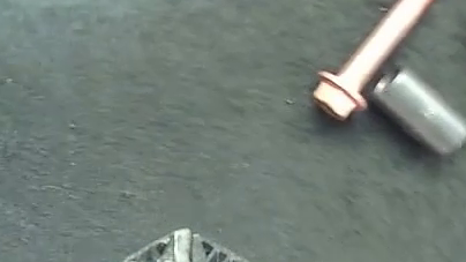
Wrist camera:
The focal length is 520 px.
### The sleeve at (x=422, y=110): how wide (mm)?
18

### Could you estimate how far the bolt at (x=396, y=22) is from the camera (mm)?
182

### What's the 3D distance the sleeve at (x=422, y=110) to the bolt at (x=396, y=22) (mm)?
32

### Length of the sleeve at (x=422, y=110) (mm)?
39

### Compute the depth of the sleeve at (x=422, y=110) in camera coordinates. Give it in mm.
189

